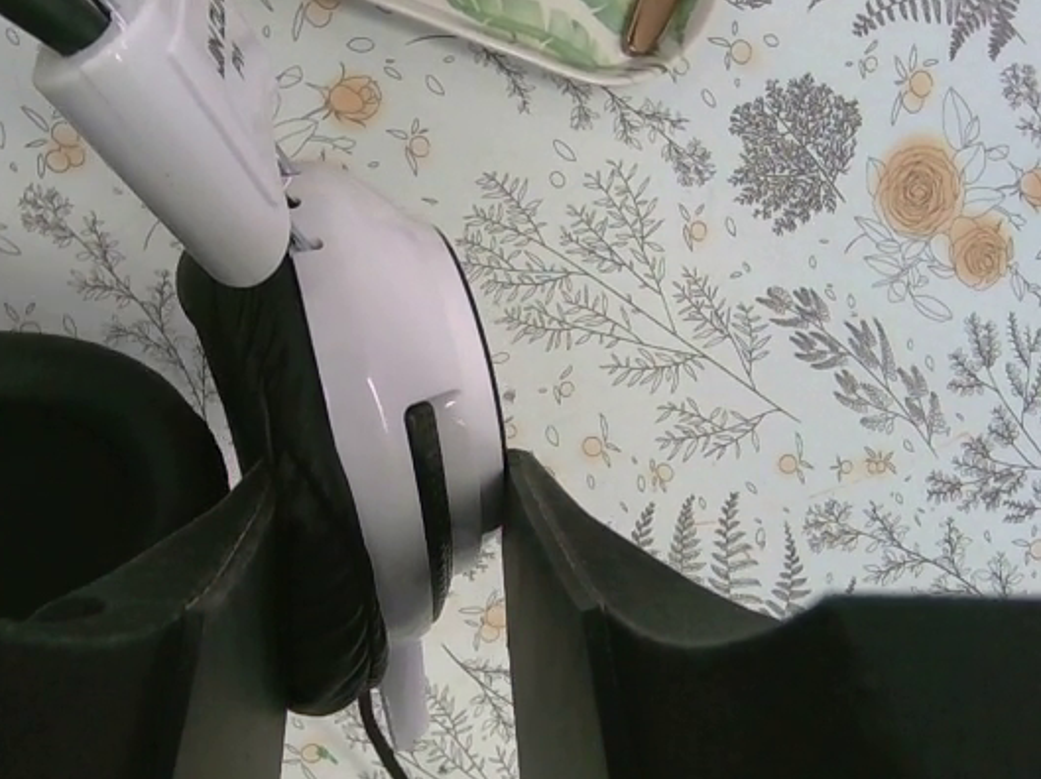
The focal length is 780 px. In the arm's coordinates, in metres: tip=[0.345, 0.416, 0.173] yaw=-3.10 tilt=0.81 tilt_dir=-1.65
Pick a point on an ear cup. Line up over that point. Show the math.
Ear cup: pixel (252, 329)
Where the gripper would land: (406, 465)
Offset right in the picture ≈ -0.028 m
Offset up in the picture ≈ 0.026 m
Picture right, in the arm's axes = (cos(yaw), sin(yaw)) = (cos(-3.10), sin(-3.10)) = (-0.999, -0.042)
Picture up, in the arm's axes = (-sin(yaw), cos(yaw)) = (0.042, -0.999)
Move = offset right × picture right + offset up × picture up = -0.028 × (-0.999, -0.042) + 0.026 × (0.042, -0.999) = (0.029, -0.025) m
New position = tip + move = (0.345, 0.416) + (0.029, -0.025) = (0.374, 0.391) m
Distance to move = √(0.029² + (-0.025)²) = 0.038 m
Lined up already (within 0.02 m)? 0.038 ≥ 0.02, so no
